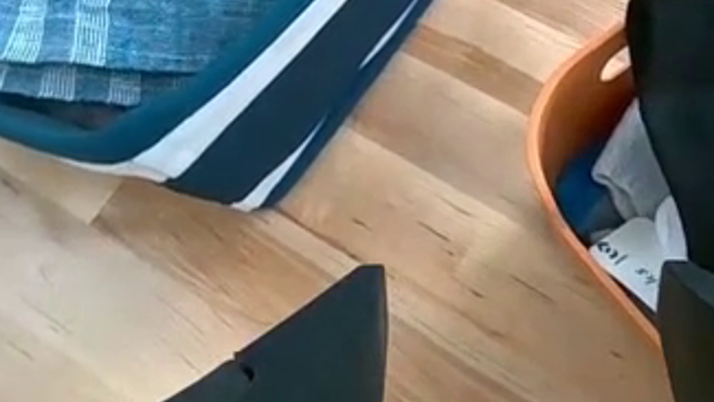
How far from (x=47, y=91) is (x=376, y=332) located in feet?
0.470

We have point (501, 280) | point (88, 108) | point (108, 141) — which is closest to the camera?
point (108, 141)

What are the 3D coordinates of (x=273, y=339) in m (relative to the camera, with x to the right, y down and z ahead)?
(-0.009, 0.015, 0.081)

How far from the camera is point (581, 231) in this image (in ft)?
0.789

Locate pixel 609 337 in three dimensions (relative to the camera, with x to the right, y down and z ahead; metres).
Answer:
(0.098, 0.053, 0.266)

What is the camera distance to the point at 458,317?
0.278m

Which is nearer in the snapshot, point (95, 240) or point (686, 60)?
point (686, 60)

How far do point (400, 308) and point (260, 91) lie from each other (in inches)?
4.52

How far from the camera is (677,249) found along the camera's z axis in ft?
0.732

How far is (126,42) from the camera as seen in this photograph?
0.203 metres

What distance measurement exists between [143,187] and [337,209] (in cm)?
8.3

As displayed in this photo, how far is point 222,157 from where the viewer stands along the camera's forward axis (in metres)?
0.221

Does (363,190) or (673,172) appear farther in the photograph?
(363,190)

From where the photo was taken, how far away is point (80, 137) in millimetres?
176

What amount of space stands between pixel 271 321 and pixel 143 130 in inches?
5.19

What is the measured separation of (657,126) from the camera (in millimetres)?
202

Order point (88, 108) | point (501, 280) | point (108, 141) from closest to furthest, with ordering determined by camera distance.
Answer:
point (108, 141)
point (88, 108)
point (501, 280)

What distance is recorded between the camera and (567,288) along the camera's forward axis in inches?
10.82

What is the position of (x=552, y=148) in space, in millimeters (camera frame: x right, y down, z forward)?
(66, -18, 232)

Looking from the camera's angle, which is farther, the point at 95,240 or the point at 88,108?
the point at 95,240

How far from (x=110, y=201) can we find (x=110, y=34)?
5.06 inches

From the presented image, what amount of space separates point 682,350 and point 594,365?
0.607ft

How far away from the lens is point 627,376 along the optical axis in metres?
0.261
